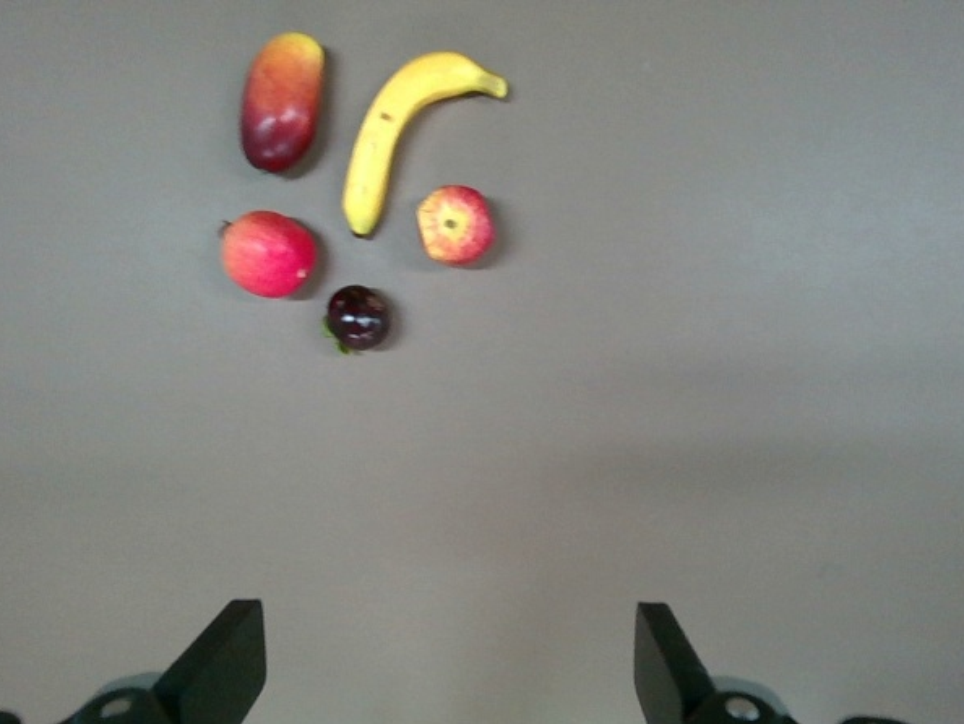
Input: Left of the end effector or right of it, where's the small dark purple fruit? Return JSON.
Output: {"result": "left"}
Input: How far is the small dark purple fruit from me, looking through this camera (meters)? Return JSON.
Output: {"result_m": 0.567}
